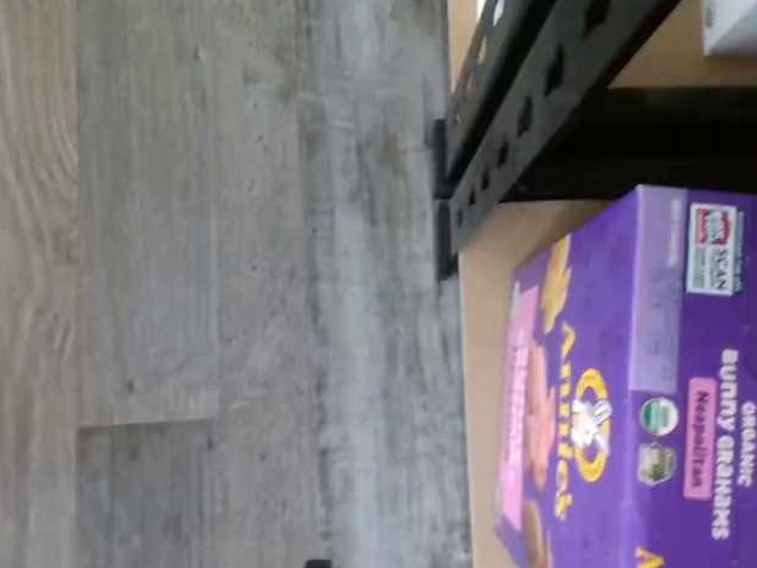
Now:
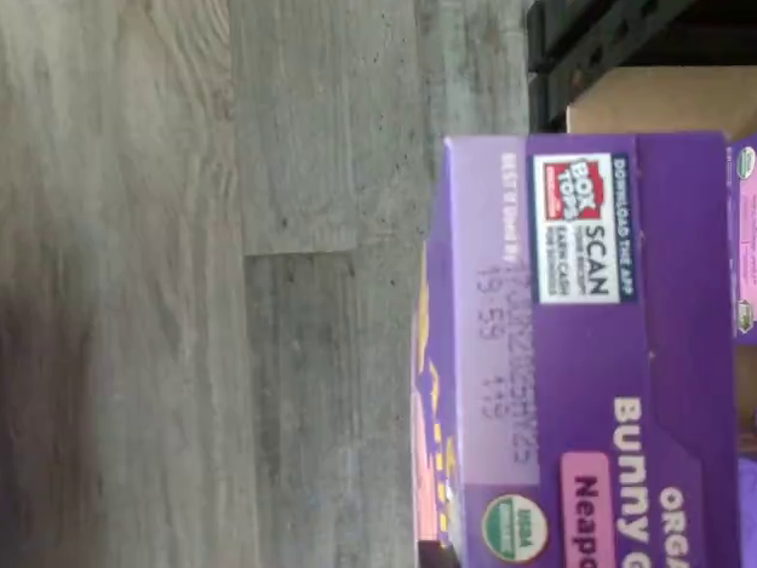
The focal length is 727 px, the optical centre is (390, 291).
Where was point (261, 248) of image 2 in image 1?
[99, 418]
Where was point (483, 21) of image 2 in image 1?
[380, 142]
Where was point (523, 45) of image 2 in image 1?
[428, 167]
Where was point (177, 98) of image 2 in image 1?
[11, 239]
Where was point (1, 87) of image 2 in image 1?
out of view
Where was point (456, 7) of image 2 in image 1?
[347, 128]
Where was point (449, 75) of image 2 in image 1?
[339, 204]
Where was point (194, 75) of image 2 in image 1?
[33, 212]
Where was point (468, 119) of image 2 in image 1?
[360, 254]
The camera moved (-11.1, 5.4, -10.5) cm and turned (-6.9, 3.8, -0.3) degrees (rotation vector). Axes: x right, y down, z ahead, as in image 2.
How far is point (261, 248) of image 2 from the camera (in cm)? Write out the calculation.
Same point in image 1: (99, 418)
Lens distortion: small
With the camera's turn undone = (99, 418) rotated by (6.9, -3.8, 0.3) degrees = (45, 330)
Parallax in x = 45 - 261 = -216 px
Pixels from centre = 45 - 390 = -345 px
Depth = (focal length * move right - pixels from centre * move ahead) / parallax = (727 * (-11.1) - (-345) * (-10.5)) / (-216) = (-8069.7 - 3622.5) / (-216) = -11692.2 / (-216) = 54.1 cm
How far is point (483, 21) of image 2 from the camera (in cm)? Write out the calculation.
Same point in image 1: (380, 142)
Lens distortion: small
With the camera's turn undone = (380, 142) rotated by (6.9, -3.8, 0.3) degrees = (332, 47)
Parallax in x = 332 - 483 = -151 px
Pixels from centre = 332 - 390 = -58 px
Depth = (focal length * move right - pixels from centre * move ahead) / parallax = (727 * (-11.1) - (-58) * (-10.5)) / (-151) = (-8069.7 - 609) / (-151) = -8678.7 / (-151) = 57.5 cm
